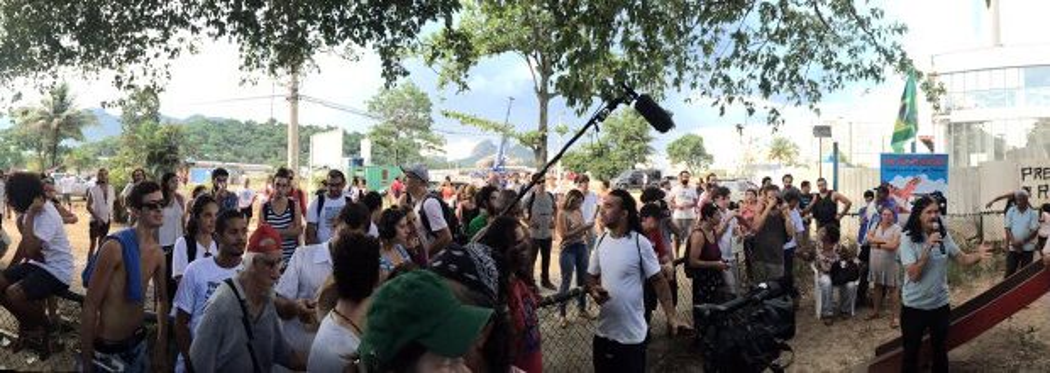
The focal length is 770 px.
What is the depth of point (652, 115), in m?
3.887
